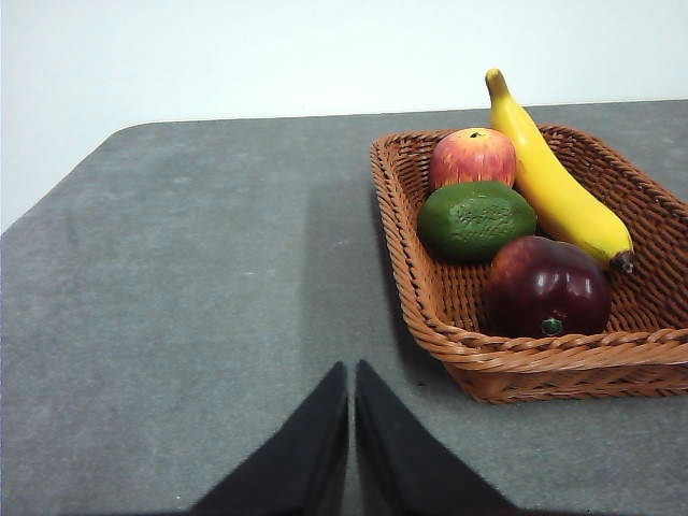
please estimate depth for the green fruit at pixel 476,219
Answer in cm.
Around 32.7 centimetres.
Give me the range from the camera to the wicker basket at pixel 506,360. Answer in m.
0.208 metres from the camera.
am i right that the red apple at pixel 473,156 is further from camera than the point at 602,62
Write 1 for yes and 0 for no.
0
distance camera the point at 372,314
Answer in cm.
That's 32.6 centimetres.
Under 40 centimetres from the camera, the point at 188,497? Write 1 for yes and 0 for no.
1
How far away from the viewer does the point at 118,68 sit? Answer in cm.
It's 65.2 centimetres away.
